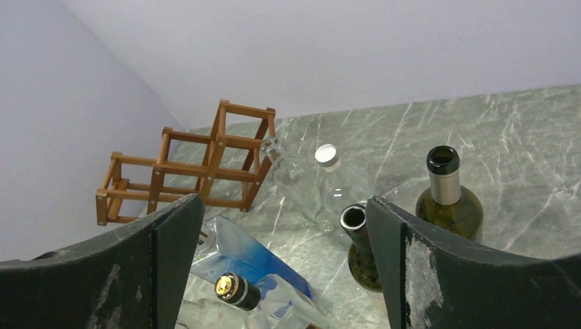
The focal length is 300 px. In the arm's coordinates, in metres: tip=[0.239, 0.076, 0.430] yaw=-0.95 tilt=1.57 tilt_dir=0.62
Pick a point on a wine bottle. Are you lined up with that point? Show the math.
Wine bottle: at (449, 205)
Where the gripper would land if lowered vertically: below the image
Error right in the image ≈ 0.098 m
Error up in the image ≈ 0.090 m
Image right, in the arm's axes = (cos(yaw), sin(yaw)) = (cos(-0.95), sin(-0.95)) = (0.582, -0.813)
Image up, in the arm's axes = (-sin(yaw), cos(yaw)) = (0.813, 0.582)
Move = error right × image right + error up × image up = 0.098 × (0.582, -0.813) + 0.090 × (0.813, 0.582) = (0.130, -0.027) m
New position = tip + move = (0.239, 0.076) + (0.130, -0.027) = (0.369, 0.049) m
Length of the move = √(0.130² + (-0.027)²) = 0.133 m
Lined up (within 0.02 m)? 0.133 ≥ 0.02, so no
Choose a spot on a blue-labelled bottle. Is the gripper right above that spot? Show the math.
Blue-labelled bottle: at (231, 251)
Where the gripper would land if lowered vertically: below the image
Error right in the image ≈ -0.154 m
Error up in the image ≈ 0.067 m
Image right, in the arm's axes = (cos(yaw), sin(yaw)) = (cos(-0.95), sin(-0.95)) = (0.582, -0.813)
Image up, in the arm's axes = (-sin(yaw), cos(yaw)) = (0.813, 0.582)
Move = error right × image right + error up × image up = -0.154 × (0.582, -0.813) + 0.067 × (0.813, 0.582) = (-0.035, 0.164) m
New position = tip + move = (0.239, 0.076) + (-0.035, 0.164) = (0.204, 0.240) m
Length of the move = √((-0.035)² + 0.164²) = 0.168 m
Lined up (within 0.02 m)? 0.168 ≥ 0.02, so no
